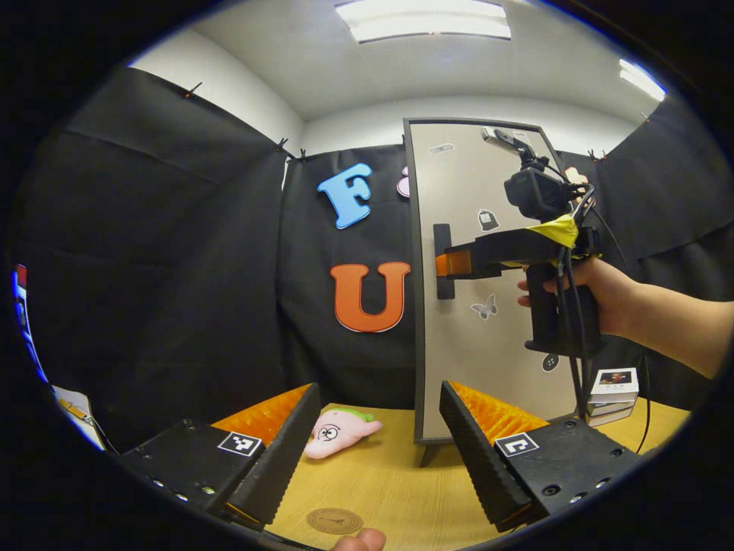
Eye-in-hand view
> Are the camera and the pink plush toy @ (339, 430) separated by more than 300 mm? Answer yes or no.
Yes.
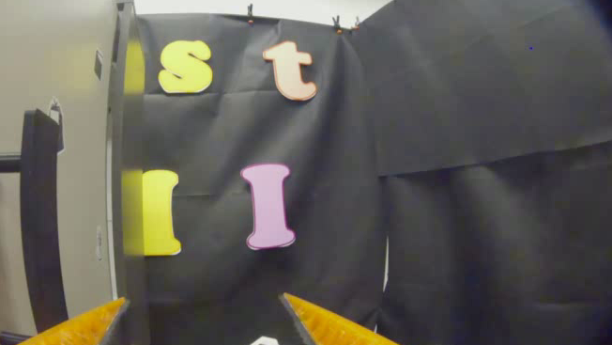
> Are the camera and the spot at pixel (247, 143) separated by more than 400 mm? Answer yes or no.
Yes.
